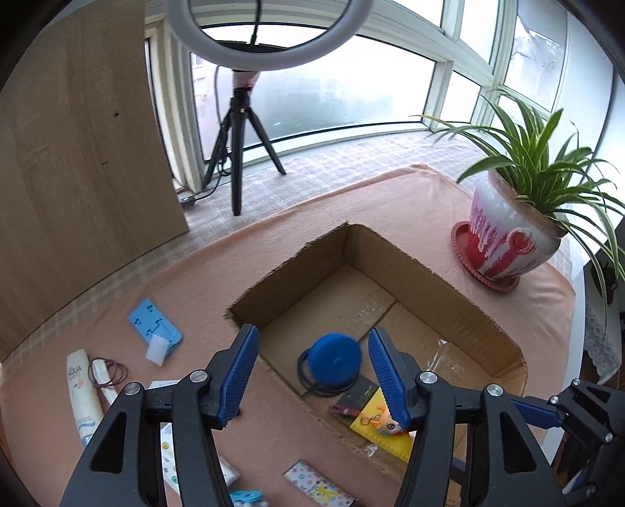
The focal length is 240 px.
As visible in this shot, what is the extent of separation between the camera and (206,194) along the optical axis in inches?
14.64

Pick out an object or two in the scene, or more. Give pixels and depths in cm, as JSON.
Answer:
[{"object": "potted plant", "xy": [515, 233], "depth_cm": 20.1}, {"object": "tripod", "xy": [238, 155], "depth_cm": 30.1}, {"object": "blue disc", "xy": [335, 357], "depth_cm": 19.6}, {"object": "open cardboard box", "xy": [429, 281], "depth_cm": 21.5}]

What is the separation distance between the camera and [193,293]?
24.9cm

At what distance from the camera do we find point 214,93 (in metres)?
0.32

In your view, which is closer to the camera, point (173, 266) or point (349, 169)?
point (173, 266)

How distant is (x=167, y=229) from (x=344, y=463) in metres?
0.35

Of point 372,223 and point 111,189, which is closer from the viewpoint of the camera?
point 111,189

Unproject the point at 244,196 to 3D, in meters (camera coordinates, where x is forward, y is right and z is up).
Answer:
(0.371, -0.110, 0.112)

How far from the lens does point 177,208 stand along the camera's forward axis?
286 mm

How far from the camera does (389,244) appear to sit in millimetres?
231

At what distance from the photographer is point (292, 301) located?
24.1cm

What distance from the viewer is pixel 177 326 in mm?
223

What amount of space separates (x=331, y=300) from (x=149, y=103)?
31.5 cm

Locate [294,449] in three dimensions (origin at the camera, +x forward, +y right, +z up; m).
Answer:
(0.160, -0.014, -0.157)

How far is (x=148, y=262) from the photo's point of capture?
275mm

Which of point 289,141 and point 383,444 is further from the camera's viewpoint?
point 289,141

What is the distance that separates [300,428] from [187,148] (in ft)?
1.32

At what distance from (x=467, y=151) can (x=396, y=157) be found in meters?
0.40
